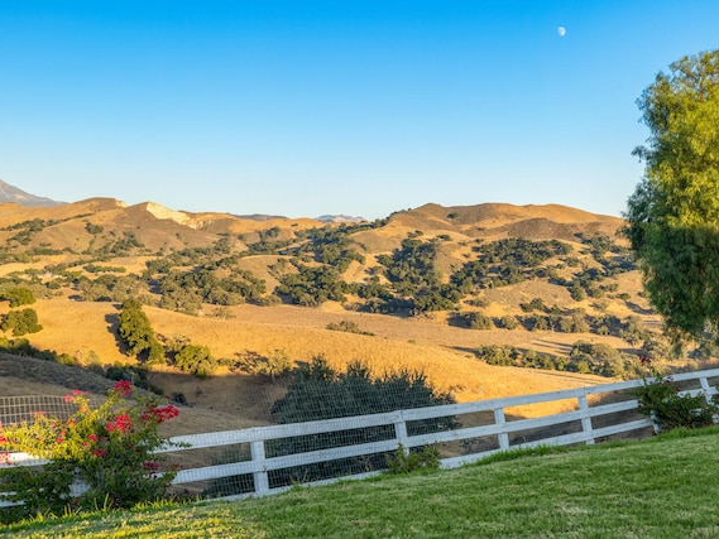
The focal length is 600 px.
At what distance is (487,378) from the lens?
28931mm

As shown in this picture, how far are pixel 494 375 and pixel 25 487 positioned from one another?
82.1 feet

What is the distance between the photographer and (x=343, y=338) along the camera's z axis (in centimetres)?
3352

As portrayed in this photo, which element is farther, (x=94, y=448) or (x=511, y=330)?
(x=511, y=330)

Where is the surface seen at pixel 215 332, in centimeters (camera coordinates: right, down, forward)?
(-837, 368, 3471)

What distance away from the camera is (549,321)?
52.9 meters

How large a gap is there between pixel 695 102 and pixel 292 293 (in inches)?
1851

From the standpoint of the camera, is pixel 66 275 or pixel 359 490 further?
pixel 66 275

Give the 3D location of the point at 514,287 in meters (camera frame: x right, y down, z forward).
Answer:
(16.90, 1.93, 64.46)

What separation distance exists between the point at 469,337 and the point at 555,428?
23900mm

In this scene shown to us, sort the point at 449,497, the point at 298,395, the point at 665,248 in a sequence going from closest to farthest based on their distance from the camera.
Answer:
the point at 449,497 → the point at 298,395 → the point at 665,248

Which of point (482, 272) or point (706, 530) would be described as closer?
point (706, 530)

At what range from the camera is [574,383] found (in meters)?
29.5

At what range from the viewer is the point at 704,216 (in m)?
19.5

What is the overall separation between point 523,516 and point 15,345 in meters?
32.0

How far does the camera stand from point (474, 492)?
625 centimetres

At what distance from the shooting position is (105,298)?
2146 inches

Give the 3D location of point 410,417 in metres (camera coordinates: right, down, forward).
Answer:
(0.86, 2.50, 10.07)

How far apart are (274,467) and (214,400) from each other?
19.3 m

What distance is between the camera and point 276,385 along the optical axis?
1114 inches

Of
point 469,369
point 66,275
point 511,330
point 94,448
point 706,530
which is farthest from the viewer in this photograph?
point 66,275

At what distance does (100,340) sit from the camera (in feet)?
108

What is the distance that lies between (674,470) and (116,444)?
6509 millimetres
